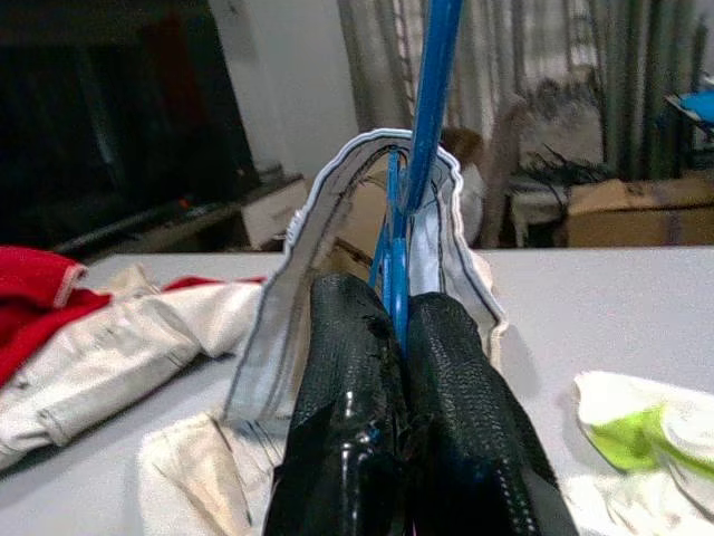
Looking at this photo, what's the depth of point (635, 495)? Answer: roughly 28.5 cm
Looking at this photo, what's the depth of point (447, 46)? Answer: roughly 7.0 cm
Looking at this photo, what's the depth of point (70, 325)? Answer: roughly 55.0 cm
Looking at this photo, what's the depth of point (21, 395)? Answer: roughly 46.8 cm
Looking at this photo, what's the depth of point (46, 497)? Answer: roughly 40.7 cm
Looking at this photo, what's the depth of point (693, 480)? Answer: roughly 27.2 cm
